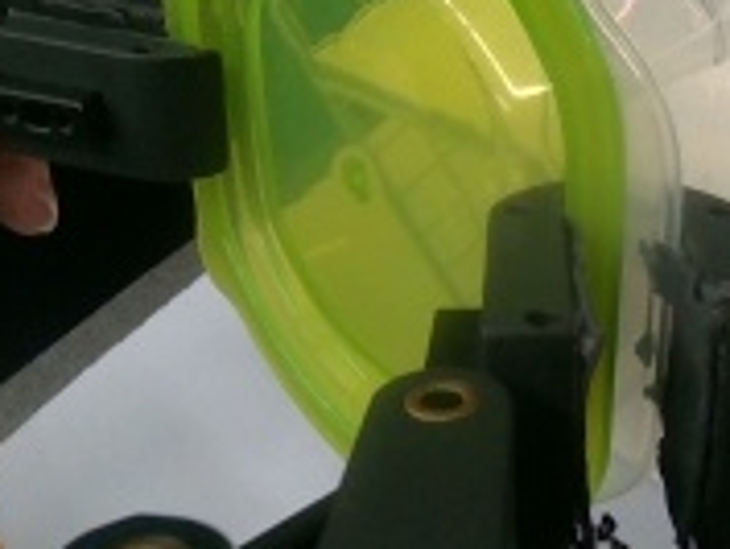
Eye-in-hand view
| measured depth of point (266, 121) | 16.5 centimeters |
| closest between point (286, 402) and point (35, 101) | Point (35, 101) |
| foreground pick, point (468, 476) vs point (426, 224) | Point (468, 476) |
| how much farther point (369, 303) is than point (558, 92) | 6.4 centimeters |
| 3D distance between point (266, 121) and point (468, 476) | 11.4 centimeters |
| 3D distance between point (558, 92) and point (369, 303) | 7.1 centimeters |
| d(point (286, 402), point (35, 101)) | 35.1 centimeters |
